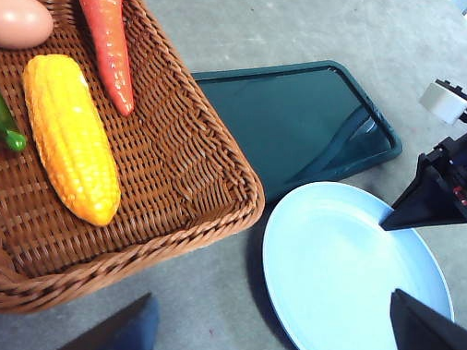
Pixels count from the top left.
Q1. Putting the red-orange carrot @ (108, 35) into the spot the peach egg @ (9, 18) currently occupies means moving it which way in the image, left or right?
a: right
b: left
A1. b: left

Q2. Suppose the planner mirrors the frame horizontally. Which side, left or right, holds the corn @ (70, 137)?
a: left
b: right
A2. b: right

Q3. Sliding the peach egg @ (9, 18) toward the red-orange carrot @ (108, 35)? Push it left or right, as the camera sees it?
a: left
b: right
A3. b: right

